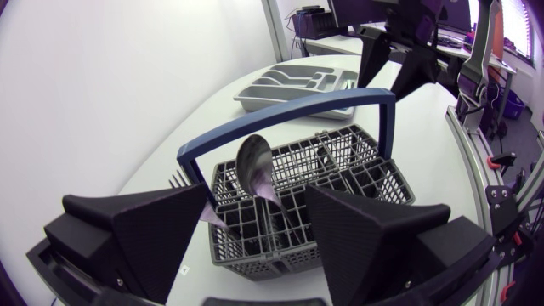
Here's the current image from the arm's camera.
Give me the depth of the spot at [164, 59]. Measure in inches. 23.7 in.
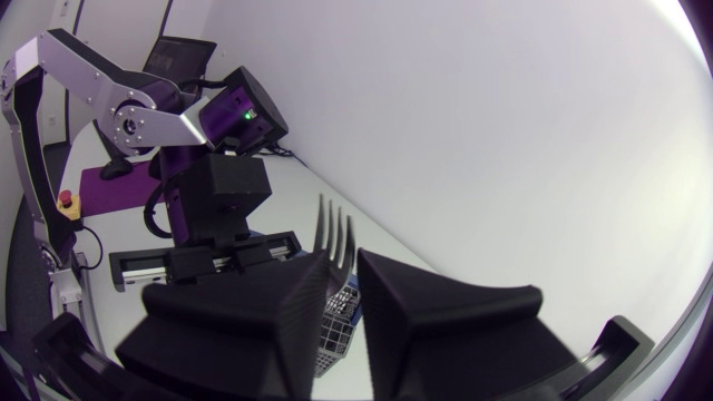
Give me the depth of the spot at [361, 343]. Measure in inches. 17.9 in.
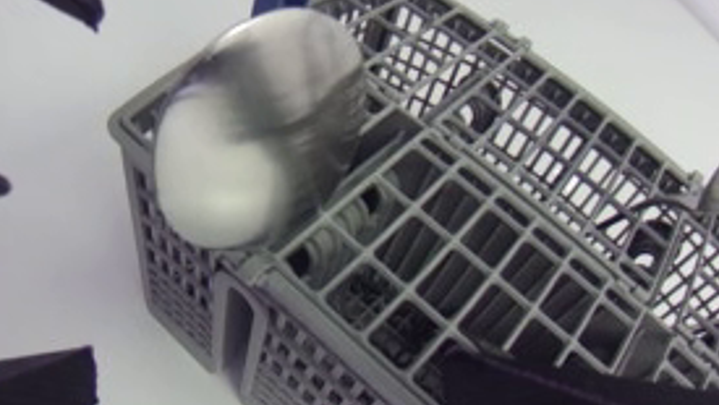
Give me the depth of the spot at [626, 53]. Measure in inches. 19.2 in.
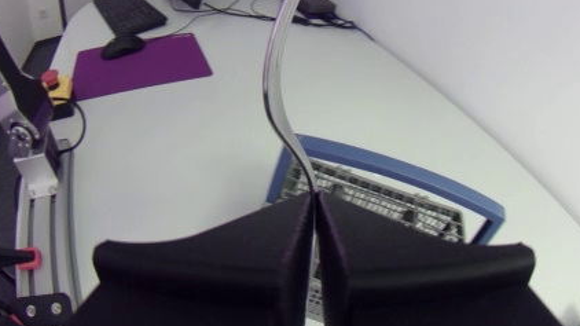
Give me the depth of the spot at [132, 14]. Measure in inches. 33.0 in.
